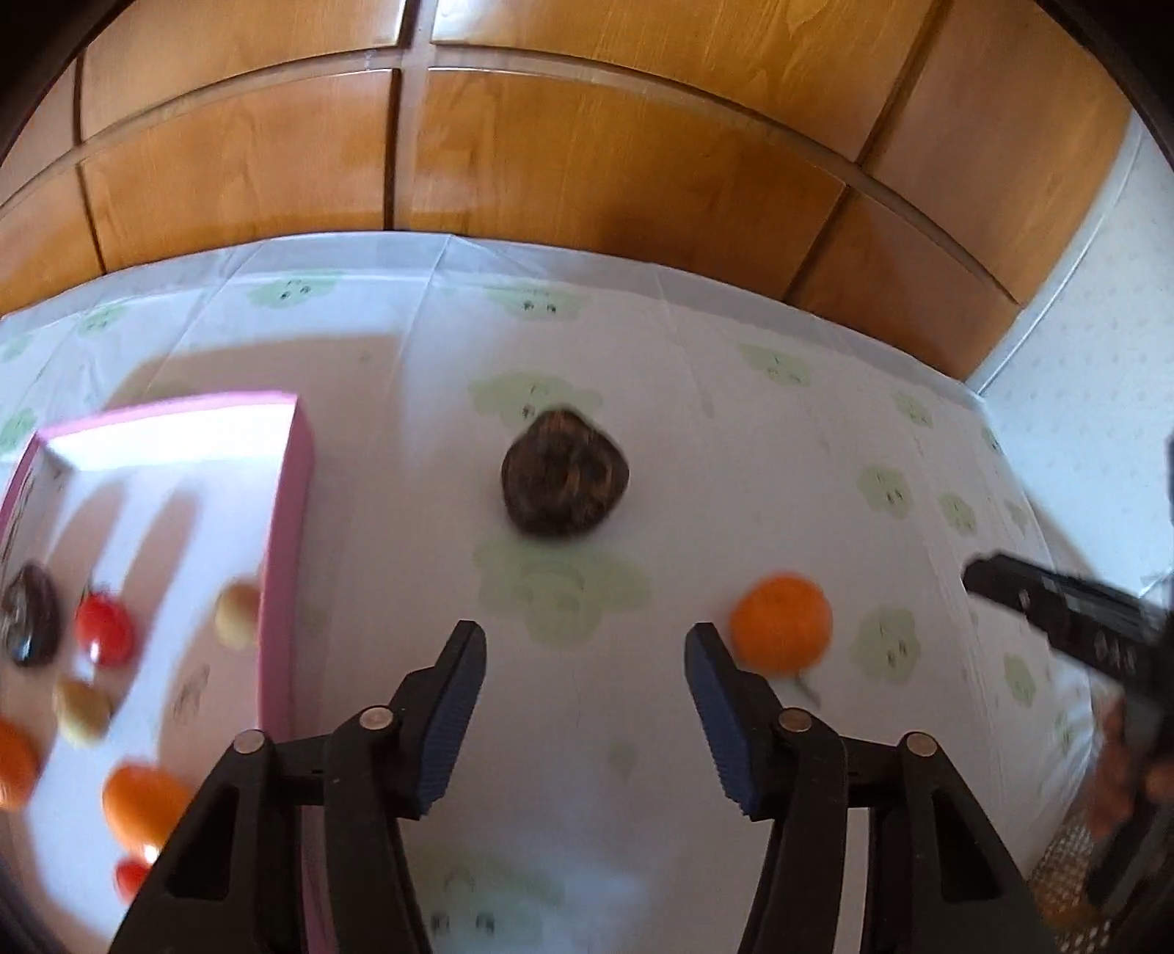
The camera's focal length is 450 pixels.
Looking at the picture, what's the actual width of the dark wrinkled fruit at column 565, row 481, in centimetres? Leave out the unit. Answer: 4.6
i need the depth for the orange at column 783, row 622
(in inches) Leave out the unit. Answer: 5.9
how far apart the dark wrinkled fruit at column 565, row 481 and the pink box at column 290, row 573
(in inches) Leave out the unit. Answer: 4.2
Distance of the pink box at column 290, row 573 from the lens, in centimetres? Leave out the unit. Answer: 13.4
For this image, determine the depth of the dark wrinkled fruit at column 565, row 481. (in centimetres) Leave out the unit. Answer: 16.8
